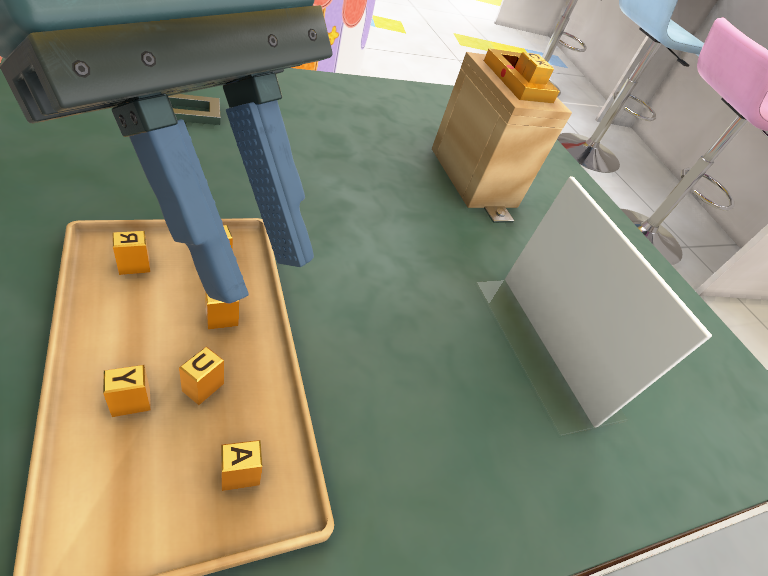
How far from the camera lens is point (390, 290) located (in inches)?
14.08

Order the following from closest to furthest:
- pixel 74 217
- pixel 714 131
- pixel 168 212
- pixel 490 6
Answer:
pixel 168 212
pixel 74 217
pixel 714 131
pixel 490 6

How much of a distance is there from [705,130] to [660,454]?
2.904 metres

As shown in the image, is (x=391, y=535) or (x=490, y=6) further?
(x=490, y=6)

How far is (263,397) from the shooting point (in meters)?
0.271

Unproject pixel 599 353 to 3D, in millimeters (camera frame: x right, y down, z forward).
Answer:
(139, 42, 305)

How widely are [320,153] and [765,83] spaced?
1.697m

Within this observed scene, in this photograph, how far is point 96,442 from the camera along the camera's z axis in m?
0.233

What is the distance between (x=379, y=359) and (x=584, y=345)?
138mm

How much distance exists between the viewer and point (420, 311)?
35.1 centimetres

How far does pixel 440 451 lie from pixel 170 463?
14.7 cm

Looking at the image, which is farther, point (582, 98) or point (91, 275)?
point (582, 98)

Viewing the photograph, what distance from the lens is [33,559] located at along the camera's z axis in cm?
19.7

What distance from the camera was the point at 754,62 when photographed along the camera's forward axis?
150.0 centimetres

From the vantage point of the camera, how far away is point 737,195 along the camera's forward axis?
7.790 feet

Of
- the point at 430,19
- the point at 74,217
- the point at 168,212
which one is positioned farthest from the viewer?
the point at 430,19

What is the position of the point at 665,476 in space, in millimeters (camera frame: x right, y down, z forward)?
(183, 123, 306)

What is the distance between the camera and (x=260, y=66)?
0.596ft

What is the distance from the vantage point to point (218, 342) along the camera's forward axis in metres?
0.287

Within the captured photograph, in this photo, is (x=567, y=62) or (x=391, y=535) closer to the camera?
(x=391, y=535)

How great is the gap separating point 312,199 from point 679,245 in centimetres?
231.0

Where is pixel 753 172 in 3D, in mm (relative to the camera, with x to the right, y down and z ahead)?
(1807, -565, 2304)

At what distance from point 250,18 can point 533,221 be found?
1.168ft
